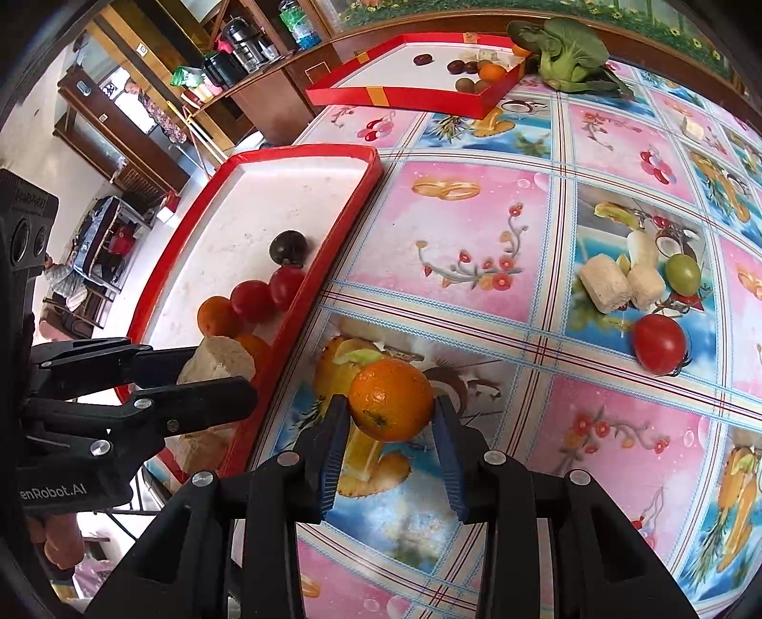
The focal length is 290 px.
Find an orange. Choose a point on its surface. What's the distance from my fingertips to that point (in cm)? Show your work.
Where the fingertips would meet: pixel (391, 408), depth ≈ 12.9 cm
Orange: pixel (391, 399), depth ≈ 10.6 cm
Ahead = object depth − fingertip depth = 10.6 − 12.9 = -2.3 cm
Right of the fingertips ≈ 0.0 cm
Down from the fingertips ≈ -1.0 cm
Straight-line distance = √(ahead² + right² + down²) = √((-2.3)² + 0.0² + (-1.0)²) = 2.5 cm
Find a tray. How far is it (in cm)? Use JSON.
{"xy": [352, 209], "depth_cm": 19.8}
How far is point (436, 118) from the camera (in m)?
0.244
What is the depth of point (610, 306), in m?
0.126
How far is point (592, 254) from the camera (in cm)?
14.9
